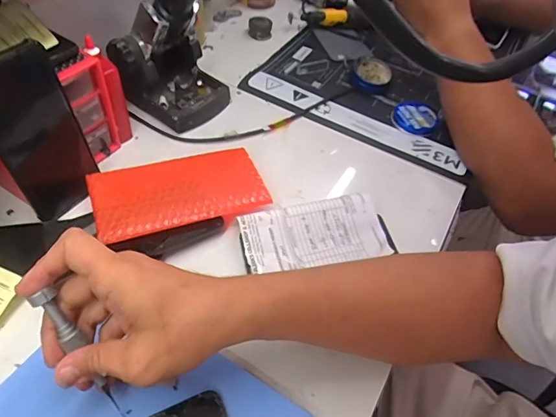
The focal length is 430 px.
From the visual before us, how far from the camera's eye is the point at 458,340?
35.0 centimetres

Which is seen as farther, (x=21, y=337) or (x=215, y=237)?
(x=215, y=237)

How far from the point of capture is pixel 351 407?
0.35m

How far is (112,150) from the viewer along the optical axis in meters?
0.52

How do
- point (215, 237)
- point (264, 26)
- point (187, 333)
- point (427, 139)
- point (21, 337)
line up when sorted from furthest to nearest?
1. point (264, 26)
2. point (427, 139)
3. point (215, 237)
4. point (21, 337)
5. point (187, 333)

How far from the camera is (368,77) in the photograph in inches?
26.07

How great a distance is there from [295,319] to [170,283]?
9.5 centimetres

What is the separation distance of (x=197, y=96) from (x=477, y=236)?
532 millimetres

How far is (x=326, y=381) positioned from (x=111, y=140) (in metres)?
0.37

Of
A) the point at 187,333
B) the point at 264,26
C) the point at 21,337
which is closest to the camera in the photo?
the point at 187,333

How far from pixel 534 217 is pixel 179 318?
1.448 ft

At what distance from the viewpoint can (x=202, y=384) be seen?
1.132 ft

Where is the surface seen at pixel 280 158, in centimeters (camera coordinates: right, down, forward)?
(0.4, -6.2, 53.6)

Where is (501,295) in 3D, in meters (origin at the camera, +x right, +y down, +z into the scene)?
(0.179, 0.070, 0.342)

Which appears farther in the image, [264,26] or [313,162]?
[264,26]

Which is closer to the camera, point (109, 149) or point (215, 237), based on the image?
point (215, 237)

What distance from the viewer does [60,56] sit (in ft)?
1.38

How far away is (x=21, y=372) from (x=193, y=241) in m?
0.18

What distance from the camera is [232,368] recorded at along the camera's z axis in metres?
0.36

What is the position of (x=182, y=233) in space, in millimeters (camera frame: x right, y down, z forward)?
(-96, 25, 431)

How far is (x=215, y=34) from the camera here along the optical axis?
72.2 cm

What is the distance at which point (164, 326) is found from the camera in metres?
0.27

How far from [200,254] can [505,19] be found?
2.423 feet
